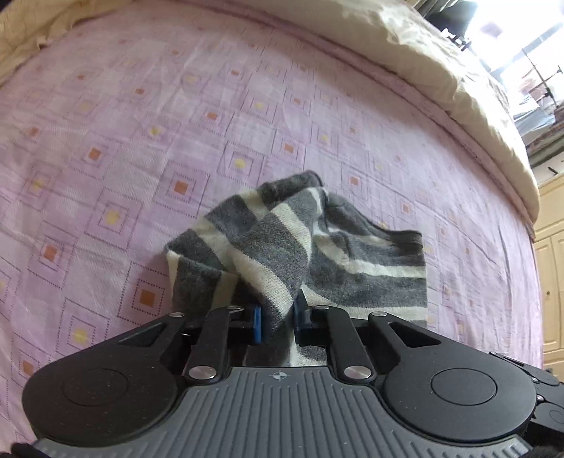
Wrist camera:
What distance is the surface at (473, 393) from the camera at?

4.2 centimeters

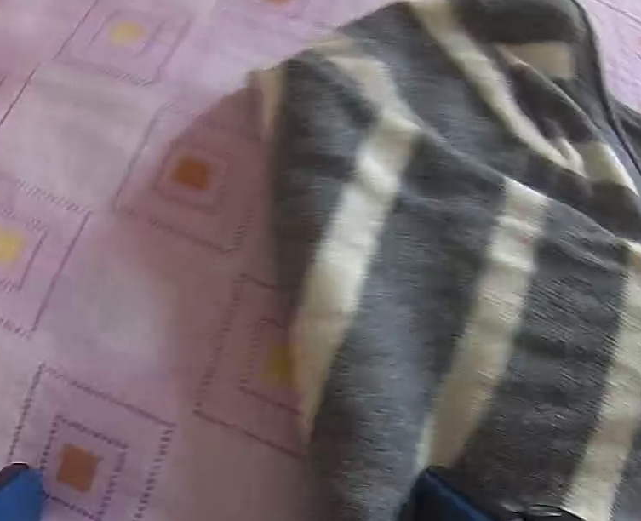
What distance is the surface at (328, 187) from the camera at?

16.2 centimeters

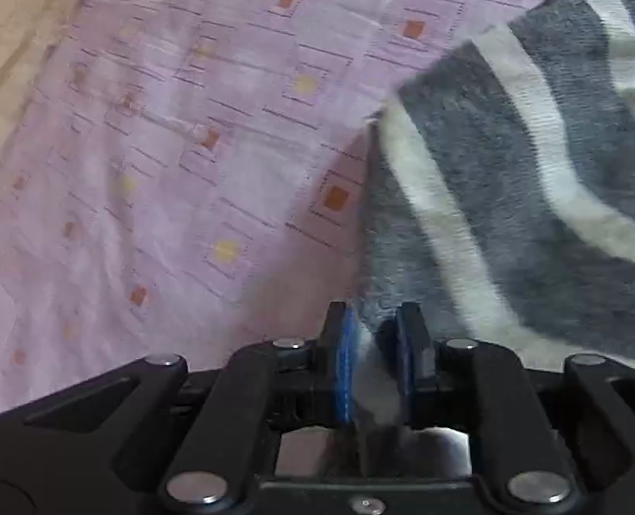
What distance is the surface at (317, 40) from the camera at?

27.5 centimeters

